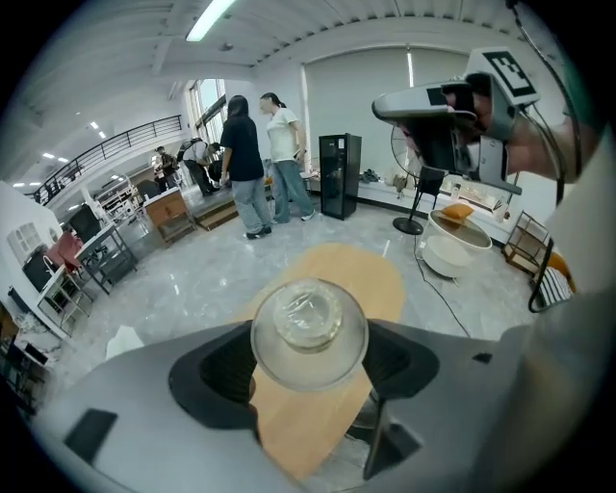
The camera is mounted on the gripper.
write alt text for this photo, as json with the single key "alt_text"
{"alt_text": "fisheye view of a gripper holding a clear round container in a bright, open room with people in the background"}
camera to the spot at pixel [364, 173] distance pls
2.21 m
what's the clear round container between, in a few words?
the gripper's black fingers
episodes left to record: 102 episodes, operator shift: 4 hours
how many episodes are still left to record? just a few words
102 episodes
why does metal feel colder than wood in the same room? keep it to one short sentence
metal conducts heat away from your skin faster than wood does.
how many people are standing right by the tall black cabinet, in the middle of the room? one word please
two
closer to camera: the spot at pixel [213, 236] or the table at [352, 280]?
The table at [352, 280]
